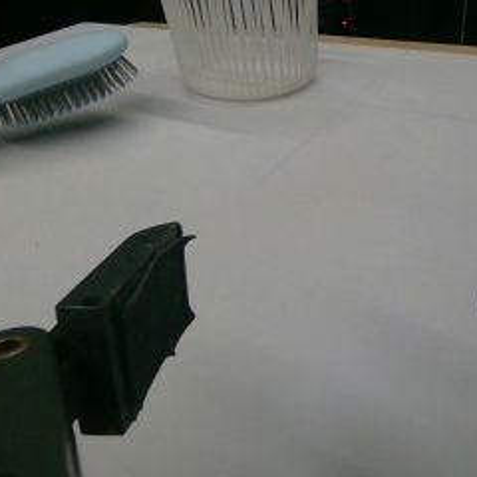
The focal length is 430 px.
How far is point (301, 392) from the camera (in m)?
0.151
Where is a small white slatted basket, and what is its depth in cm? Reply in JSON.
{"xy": [245, 40], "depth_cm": 32.6}
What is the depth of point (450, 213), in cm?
22.5
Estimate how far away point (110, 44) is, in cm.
31.9
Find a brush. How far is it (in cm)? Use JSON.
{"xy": [46, 82], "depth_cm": 30.7}
